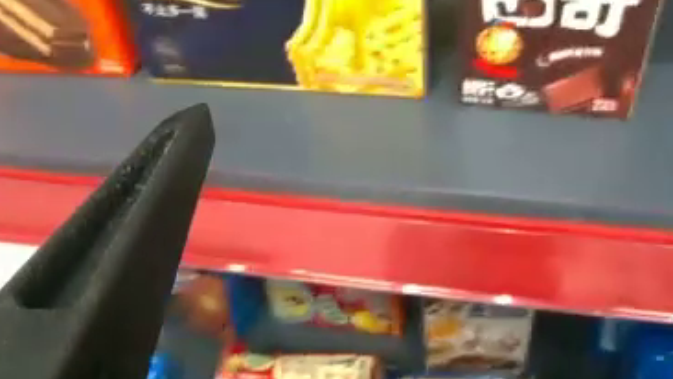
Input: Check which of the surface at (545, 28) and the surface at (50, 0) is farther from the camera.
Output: surface at (50, 0)
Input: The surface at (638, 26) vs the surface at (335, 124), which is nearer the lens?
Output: surface at (638, 26)
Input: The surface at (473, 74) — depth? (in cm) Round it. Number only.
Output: 29
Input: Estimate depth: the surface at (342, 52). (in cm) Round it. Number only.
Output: 31
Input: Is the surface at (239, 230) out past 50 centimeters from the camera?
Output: No.
